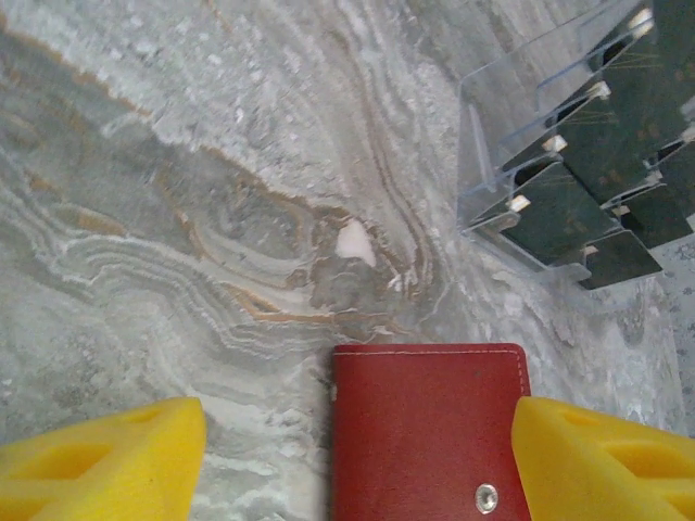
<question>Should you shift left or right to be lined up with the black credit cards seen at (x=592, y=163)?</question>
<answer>right</answer>
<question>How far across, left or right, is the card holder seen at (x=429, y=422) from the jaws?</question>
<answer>2.5 cm right</answer>
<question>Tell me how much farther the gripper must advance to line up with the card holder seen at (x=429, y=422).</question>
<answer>4.0 cm</answer>
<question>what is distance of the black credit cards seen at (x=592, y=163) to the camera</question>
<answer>22.9 cm</answer>
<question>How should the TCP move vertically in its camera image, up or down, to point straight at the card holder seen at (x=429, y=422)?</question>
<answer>down</answer>
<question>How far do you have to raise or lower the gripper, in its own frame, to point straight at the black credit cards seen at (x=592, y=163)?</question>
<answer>2.1 cm up</answer>
